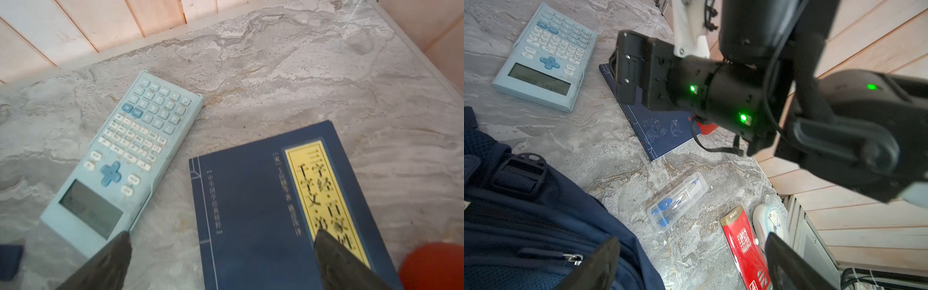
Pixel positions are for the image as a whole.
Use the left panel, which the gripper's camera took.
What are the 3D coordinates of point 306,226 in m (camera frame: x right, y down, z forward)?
(0.057, 0.058, 0.153)

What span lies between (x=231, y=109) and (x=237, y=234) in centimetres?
11.3

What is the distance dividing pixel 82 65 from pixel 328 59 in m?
0.324

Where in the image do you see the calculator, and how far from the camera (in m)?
(123, 158), 0.173 m

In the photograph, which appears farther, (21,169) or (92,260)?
(21,169)

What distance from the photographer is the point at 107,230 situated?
6.11 inches

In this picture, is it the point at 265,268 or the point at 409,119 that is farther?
the point at 409,119

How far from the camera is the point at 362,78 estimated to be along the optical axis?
20.6cm

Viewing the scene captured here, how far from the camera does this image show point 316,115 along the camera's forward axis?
195 millimetres

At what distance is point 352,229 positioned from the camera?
0.146 m

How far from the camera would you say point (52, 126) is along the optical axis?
20.4 centimetres

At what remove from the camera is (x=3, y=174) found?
18.9 cm

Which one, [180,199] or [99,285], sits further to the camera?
[180,199]

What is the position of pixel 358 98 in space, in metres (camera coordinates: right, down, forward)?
(0.129, -0.046, 0.199)

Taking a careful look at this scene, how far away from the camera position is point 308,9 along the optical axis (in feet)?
0.784

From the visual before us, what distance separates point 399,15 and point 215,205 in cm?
35.1

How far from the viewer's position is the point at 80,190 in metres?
0.165

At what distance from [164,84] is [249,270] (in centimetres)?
17.9
